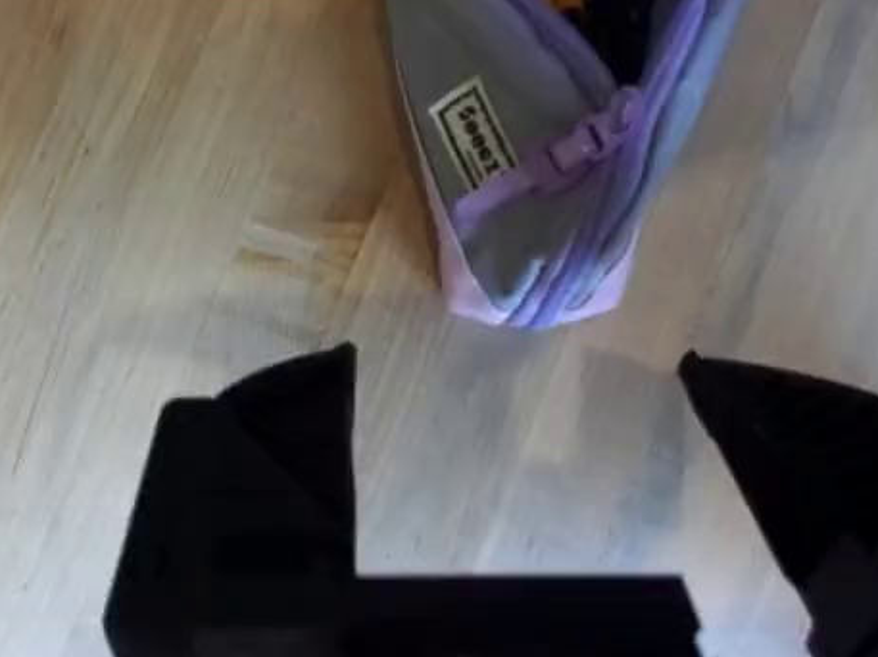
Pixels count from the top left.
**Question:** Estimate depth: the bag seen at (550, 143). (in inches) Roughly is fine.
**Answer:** 9 inches

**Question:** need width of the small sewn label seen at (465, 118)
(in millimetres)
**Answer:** 19 millimetres

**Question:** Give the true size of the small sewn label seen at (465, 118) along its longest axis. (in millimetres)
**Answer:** 33 millimetres

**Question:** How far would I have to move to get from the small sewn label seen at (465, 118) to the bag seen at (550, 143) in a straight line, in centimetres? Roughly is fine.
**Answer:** 3 centimetres

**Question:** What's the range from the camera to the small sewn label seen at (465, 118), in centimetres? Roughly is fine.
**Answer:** 24 centimetres

